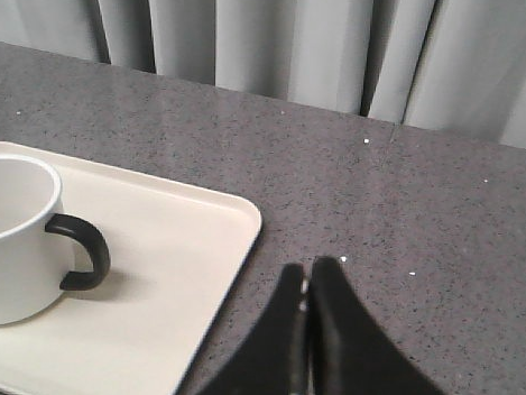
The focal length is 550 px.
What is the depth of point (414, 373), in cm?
7.3
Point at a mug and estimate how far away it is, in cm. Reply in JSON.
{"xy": [11, 249], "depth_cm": 35.0}
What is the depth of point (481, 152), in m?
0.61
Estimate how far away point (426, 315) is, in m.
0.42
